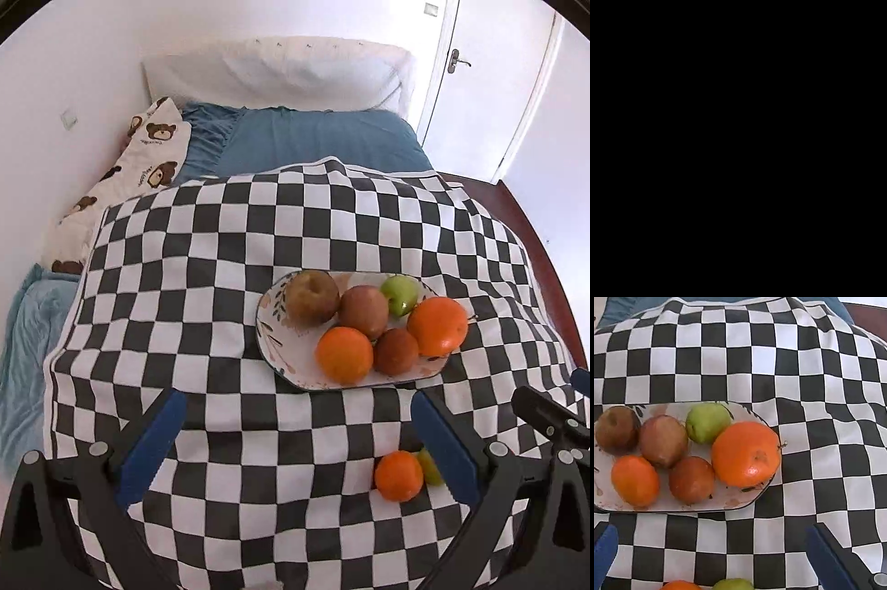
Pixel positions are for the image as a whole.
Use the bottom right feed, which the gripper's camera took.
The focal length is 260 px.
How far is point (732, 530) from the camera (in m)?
0.311
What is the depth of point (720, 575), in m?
0.279
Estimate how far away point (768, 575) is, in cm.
27.1
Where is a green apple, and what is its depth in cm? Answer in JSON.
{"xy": [708, 422], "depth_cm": 32.0}
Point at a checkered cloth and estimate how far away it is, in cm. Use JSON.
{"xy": [755, 358], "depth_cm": 36.6}
